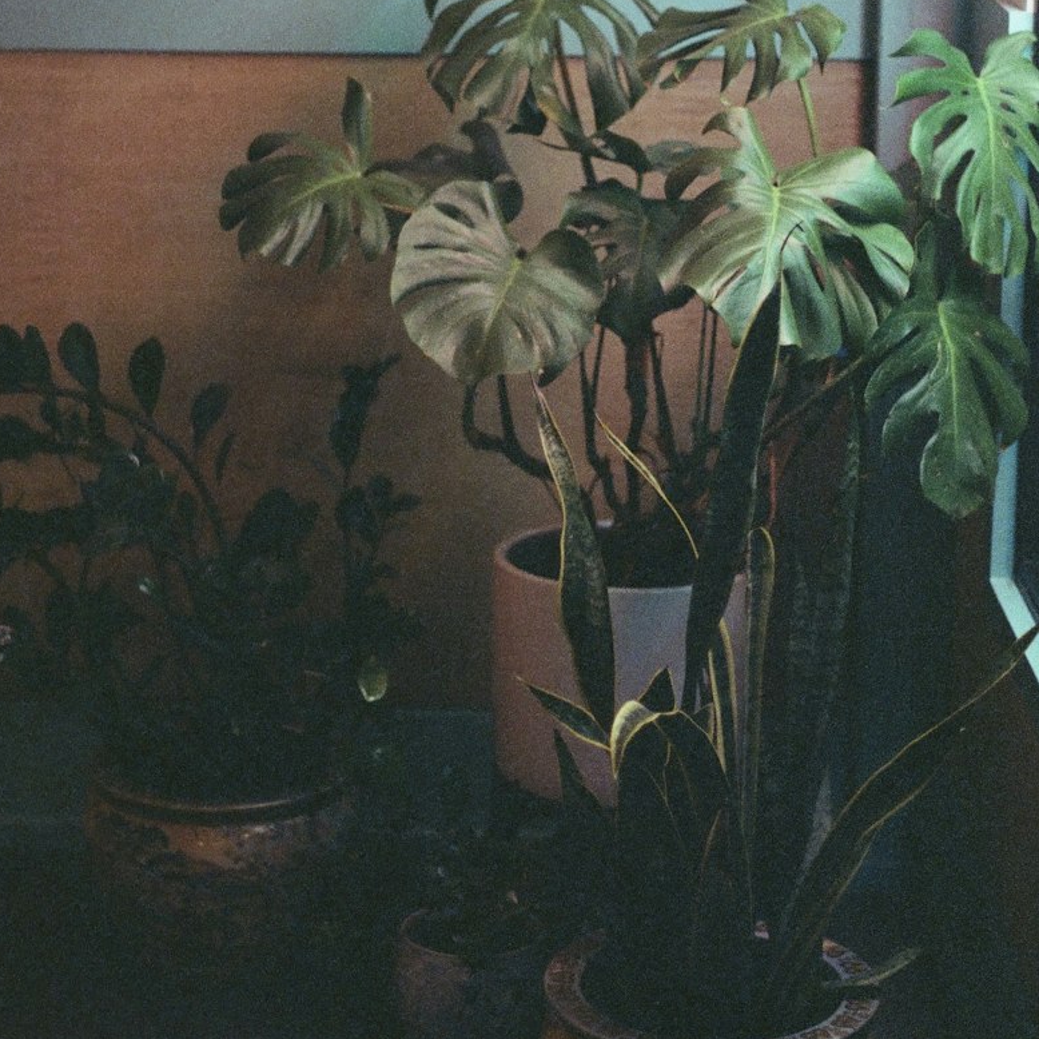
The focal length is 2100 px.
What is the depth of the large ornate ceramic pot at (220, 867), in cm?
284.0
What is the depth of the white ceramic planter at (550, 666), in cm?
278.1
